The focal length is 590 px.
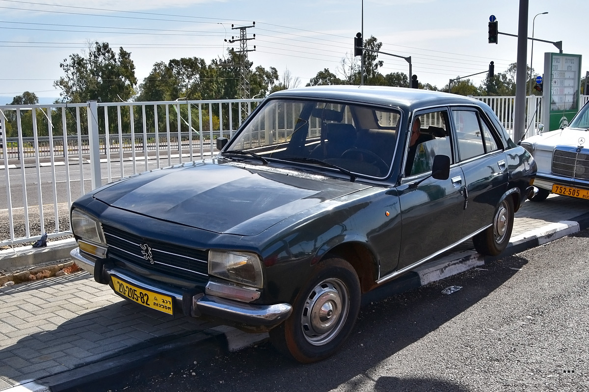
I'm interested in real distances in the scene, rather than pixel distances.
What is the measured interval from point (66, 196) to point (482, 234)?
334 inches

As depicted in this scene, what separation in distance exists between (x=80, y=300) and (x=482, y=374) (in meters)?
3.42

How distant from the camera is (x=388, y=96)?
5273mm

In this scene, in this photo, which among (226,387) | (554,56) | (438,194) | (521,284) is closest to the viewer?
(226,387)

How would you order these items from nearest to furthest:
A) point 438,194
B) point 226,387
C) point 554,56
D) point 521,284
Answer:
point 226,387 → point 438,194 → point 521,284 → point 554,56

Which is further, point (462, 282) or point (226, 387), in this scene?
point (462, 282)

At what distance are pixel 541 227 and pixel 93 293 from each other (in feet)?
20.1

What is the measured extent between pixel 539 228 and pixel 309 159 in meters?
4.81

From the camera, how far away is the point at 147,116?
7.33 meters

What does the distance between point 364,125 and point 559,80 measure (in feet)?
36.3

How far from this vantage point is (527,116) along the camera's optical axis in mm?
14125

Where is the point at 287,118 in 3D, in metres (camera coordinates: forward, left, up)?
(5.41, 0.06, 0.71)

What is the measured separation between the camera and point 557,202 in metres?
10.5

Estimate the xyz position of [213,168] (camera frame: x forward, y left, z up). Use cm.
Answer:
(498, 68, 23)

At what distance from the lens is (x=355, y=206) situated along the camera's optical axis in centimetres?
419

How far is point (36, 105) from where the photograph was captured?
19.7ft

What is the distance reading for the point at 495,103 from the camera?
12906mm

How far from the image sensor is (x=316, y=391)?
148 inches

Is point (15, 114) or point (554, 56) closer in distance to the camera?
point (15, 114)

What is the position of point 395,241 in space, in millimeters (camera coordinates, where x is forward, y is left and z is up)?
(4559, -780, -349)

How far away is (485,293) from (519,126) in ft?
21.4

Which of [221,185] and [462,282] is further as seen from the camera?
[462,282]

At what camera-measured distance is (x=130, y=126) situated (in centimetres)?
700
